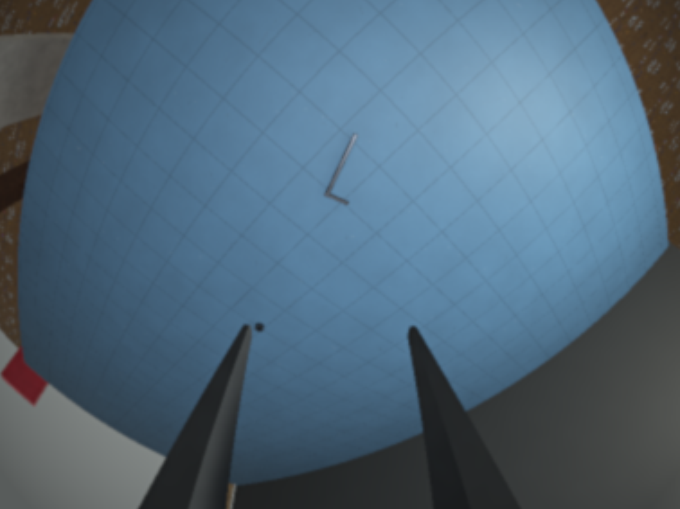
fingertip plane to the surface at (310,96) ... 23.0 cm.
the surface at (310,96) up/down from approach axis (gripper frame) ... 7.6 cm up.
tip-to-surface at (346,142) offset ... 1.5 cm right; 2.6 cm up; 22.9 cm forward.
